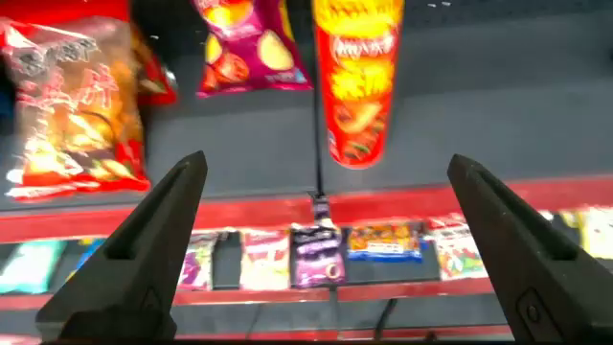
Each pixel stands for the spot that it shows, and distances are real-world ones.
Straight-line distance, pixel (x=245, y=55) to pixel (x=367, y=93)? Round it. roughly 19 centimetres
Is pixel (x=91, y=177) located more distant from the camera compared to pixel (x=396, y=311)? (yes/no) no
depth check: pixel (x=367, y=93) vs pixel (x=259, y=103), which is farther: pixel (x=259, y=103)
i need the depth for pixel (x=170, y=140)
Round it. roughly 41 centimetres
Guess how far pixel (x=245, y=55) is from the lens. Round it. roughly 39 centimetres
